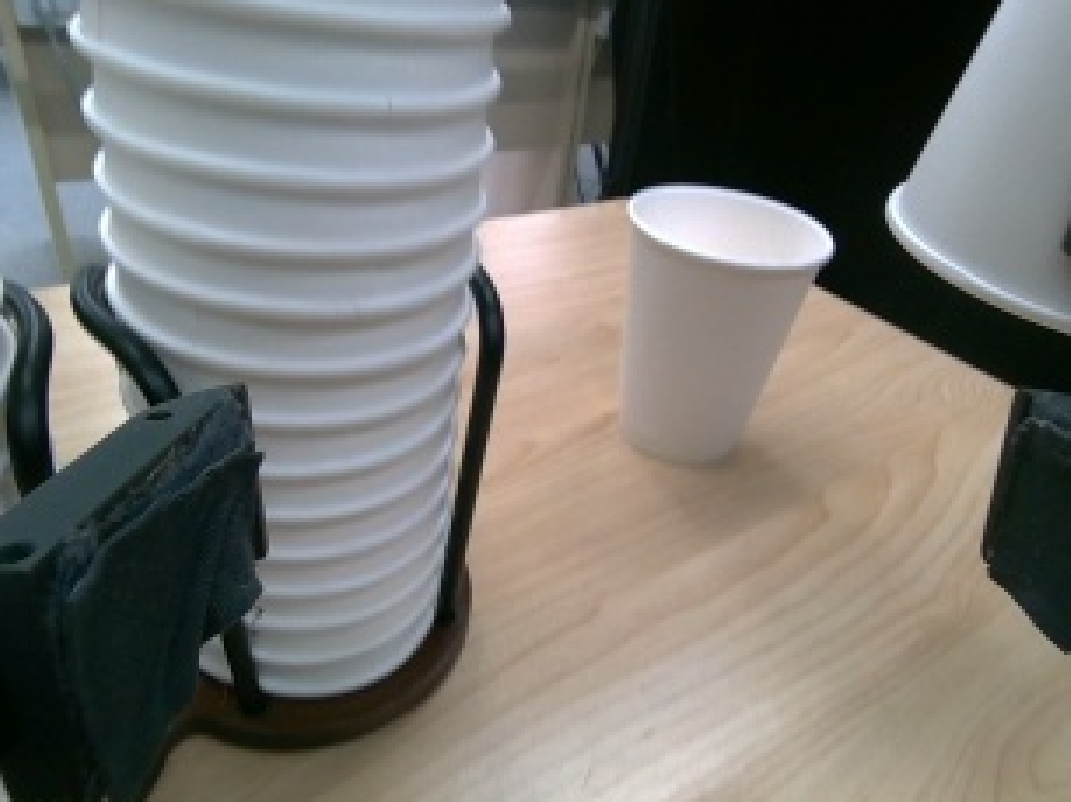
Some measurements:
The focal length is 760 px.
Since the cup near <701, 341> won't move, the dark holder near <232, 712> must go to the right in the image to meet it.
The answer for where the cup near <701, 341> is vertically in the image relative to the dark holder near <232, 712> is up.
